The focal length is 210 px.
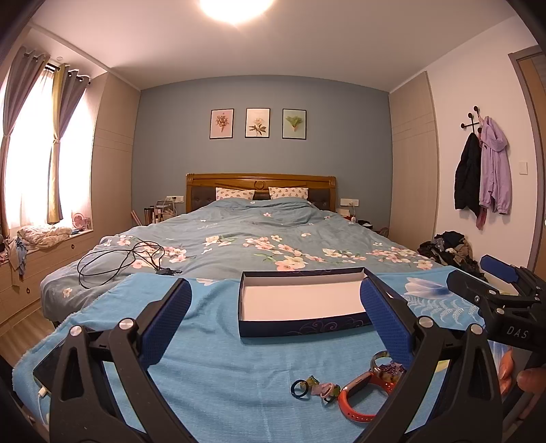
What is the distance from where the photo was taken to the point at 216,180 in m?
2.404

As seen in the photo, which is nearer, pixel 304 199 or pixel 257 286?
pixel 257 286

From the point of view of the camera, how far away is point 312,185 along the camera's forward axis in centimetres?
243.1

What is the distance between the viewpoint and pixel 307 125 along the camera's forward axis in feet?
7.920

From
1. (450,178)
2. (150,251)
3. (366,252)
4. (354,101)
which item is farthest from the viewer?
(354,101)

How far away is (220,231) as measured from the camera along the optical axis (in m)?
1.115

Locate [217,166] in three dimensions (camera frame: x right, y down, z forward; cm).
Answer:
(-71.6, -65.0, 246.2)

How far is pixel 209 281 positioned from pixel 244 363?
0.860ft

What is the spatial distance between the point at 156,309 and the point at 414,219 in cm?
260.0

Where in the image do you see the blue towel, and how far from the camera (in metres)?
[221,368], 0.209 metres

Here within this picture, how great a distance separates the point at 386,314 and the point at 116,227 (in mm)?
2959

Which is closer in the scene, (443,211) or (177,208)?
(443,211)

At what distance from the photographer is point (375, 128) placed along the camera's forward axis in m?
2.430

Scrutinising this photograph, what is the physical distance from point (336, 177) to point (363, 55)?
156.6 cm

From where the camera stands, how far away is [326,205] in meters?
2.442

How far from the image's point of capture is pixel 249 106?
2357 millimetres

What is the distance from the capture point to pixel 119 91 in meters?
1.761

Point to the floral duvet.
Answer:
[273, 238]

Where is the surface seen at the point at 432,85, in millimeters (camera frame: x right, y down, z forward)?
(1710, -1468, 1441)
